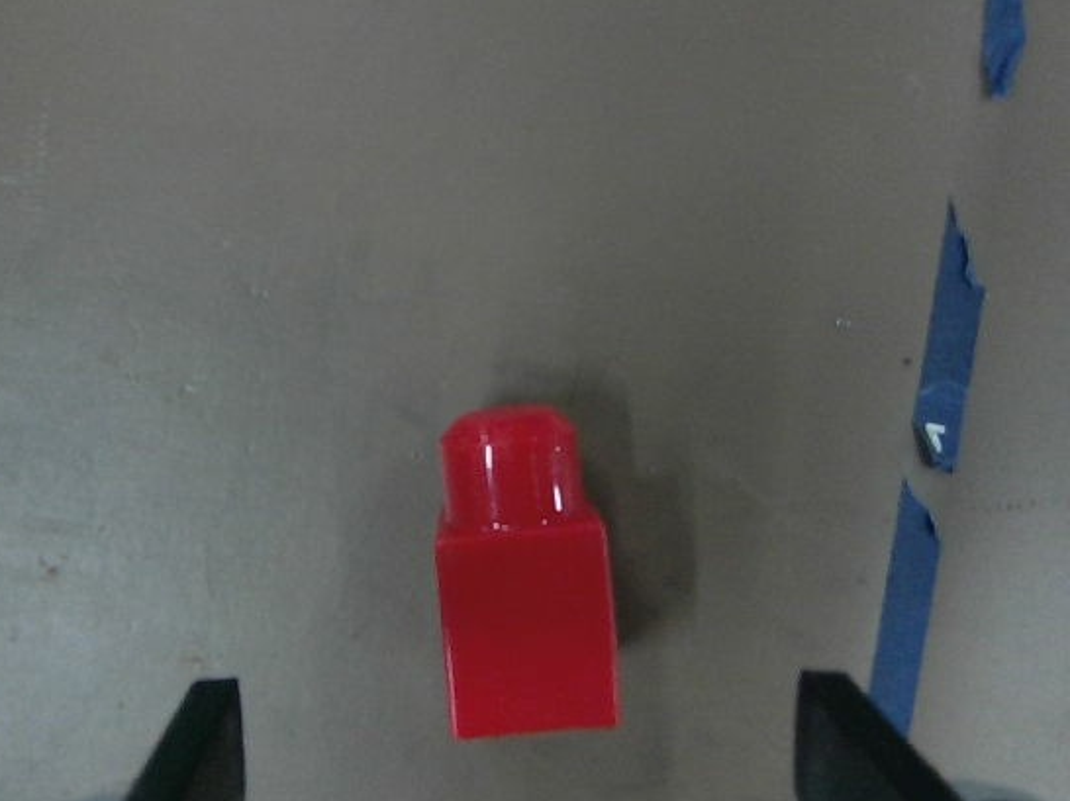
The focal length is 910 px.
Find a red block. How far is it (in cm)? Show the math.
Location: (524, 543)
Edge pixels: (508, 407), (538, 731)
Size in the image = sqrt((538 - 508)^2 + (731 - 407)^2) = 325 px
Actual size ≈ 5.9 cm
Distance = focal length * actual size / size in the image = 910 * 5.9 / 325 = 16.5 cm
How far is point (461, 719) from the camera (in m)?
0.164
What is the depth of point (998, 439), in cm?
18.9
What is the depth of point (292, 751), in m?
0.199
